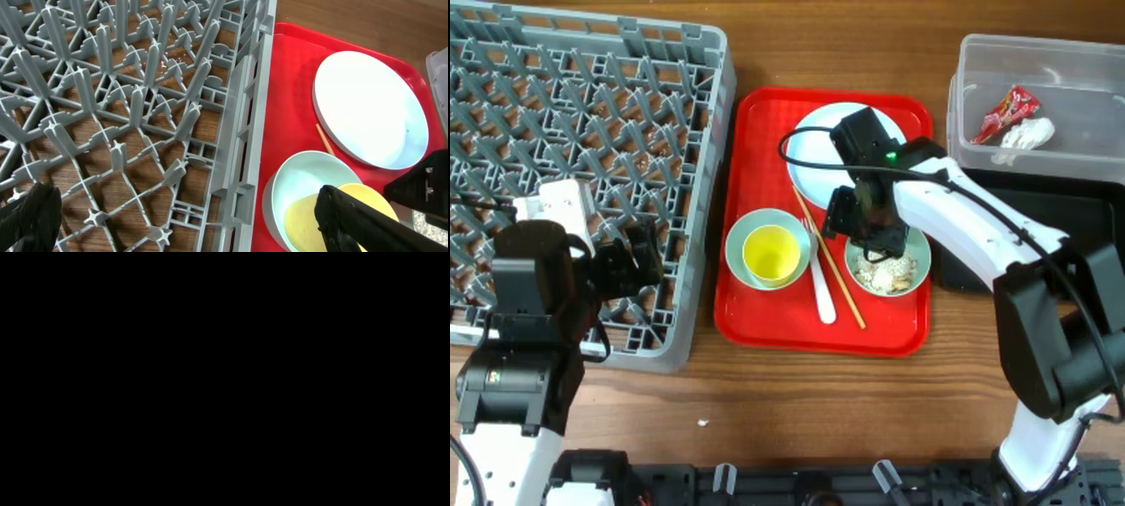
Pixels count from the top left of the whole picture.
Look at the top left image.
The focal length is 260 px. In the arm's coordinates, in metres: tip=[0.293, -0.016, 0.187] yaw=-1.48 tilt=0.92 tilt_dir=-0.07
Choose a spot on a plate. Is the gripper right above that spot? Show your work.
Plate: pixel (371, 106)
Spot straight below the gripper: (148, 220)
Error right in the image: about 0.325 m
Error up in the image: about 0.162 m
Image right, in the arm's axes = (cos(yaw), sin(yaw)) = (cos(-1.48), sin(-1.48)) = (0.091, -0.996)
Image up, in the arm's axes = (-sin(yaw), cos(yaw)) = (0.996, 0.091)
Move = error right * image right + error up * image up = 0.325 * (0.091, -0.996) + 0.162 * (0.996, 0.091) = (0.191, -0.309) m
New position = tip + move = (0.293, -0.016) + (0.191, -0.309) = (0.484, -0.325) m
Length of the move = sqrt(0.191^2 + (-0.309)^2) = 0.363 m
Lined up (within 0.02 m)? 0.363 >= 0.02, so no
